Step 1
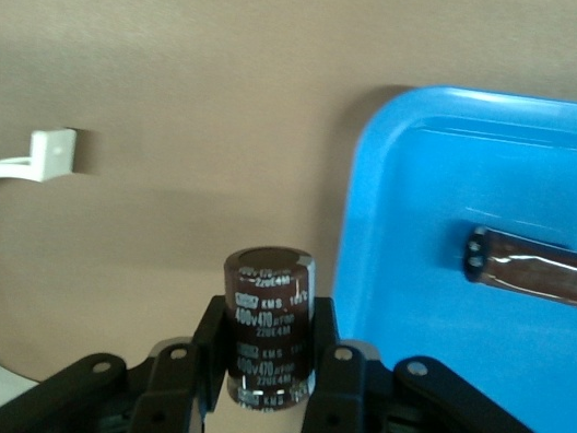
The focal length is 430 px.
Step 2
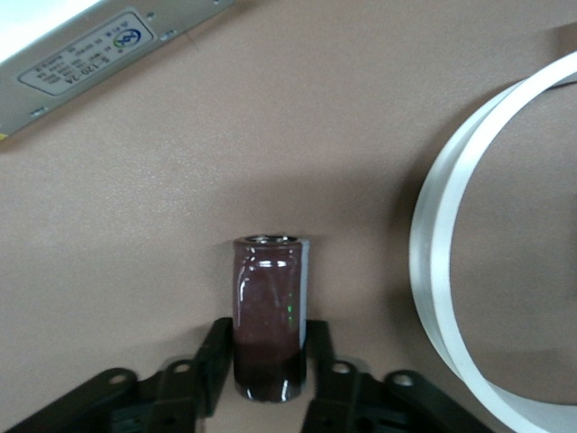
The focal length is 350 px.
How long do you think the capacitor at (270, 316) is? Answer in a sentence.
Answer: The longest side of the capacitor at (270, 316) is approximately 6.4 centimetres.
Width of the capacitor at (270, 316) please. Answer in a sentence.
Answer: To grasp the capacitor at (270, 316), the gripper must open about 2.9 centimetres.
